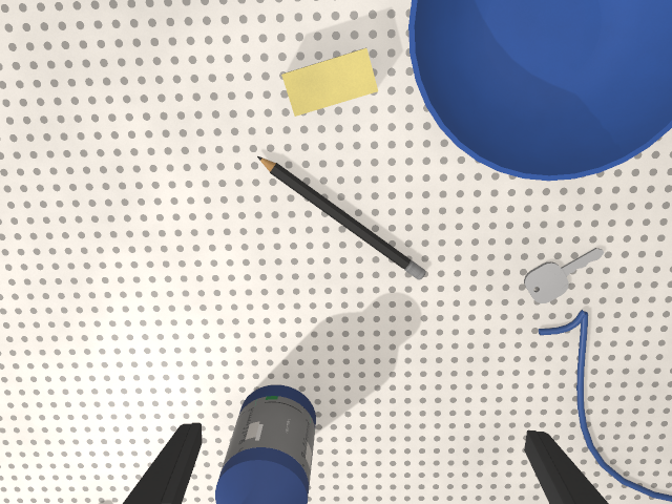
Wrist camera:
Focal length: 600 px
Of the point at (321, 425) and the point at (27, 150), the one nearer the lens is the point at (27, 150).
The vector from the point at (75, 375) to the key at (555, 276) has a length of 347 mm.
Of the key at (555, 276) and the block at (330, 82), the camera is closer to the block.
The bowl at (562, 77) appears at a camera distance of 359 mm.
